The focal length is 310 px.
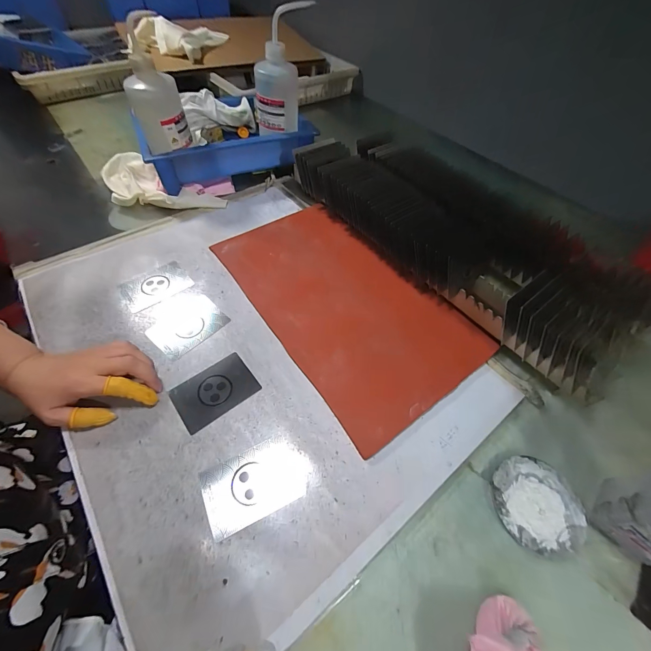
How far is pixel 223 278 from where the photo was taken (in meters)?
0.457

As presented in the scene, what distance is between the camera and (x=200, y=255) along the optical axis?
485mm

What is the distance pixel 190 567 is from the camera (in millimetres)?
256

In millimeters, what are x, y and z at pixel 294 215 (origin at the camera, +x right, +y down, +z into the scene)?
(-55, -198, 550)

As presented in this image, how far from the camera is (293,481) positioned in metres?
0.299

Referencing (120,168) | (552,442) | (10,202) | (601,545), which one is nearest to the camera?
(601,545)

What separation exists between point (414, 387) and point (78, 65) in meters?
1.215

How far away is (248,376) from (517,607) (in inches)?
12.60

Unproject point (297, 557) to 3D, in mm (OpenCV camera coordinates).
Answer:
(-24, 201, 265)

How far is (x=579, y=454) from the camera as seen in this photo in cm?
34.2

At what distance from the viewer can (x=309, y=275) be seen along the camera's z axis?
18.17 inches

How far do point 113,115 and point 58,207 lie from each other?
763 millimetres

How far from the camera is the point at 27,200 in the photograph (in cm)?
130.0

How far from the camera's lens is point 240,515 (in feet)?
0.922

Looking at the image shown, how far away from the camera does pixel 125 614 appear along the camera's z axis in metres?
0.237

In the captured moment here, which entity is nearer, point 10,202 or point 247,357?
point 247,357

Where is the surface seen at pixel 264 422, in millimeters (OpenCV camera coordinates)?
(-67, 106, 332)

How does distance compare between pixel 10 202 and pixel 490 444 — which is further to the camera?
pixel 10 202

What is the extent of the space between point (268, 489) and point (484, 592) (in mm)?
207

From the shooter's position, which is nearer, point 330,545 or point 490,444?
point 330,545

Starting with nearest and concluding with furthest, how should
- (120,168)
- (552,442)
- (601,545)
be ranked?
(601,545) < (552,442) < (120,168)

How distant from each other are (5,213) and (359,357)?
173.5 cm

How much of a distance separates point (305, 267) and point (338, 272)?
52 millimetres
